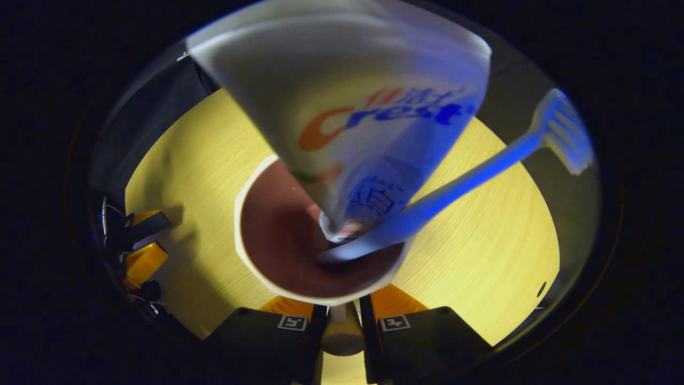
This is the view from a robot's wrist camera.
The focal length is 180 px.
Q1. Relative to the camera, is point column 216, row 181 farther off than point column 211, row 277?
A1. Yes

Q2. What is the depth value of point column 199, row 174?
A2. 8.1 inches

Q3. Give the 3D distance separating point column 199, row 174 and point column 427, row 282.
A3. 14.4 inches

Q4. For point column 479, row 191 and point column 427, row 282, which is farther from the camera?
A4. Point column 479, row 191

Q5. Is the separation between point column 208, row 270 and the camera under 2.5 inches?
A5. No

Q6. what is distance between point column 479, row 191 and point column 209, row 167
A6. 15.8 inches

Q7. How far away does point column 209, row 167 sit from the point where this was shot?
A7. 8.2 inches

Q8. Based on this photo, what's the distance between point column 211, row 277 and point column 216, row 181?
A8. 6.1 inches

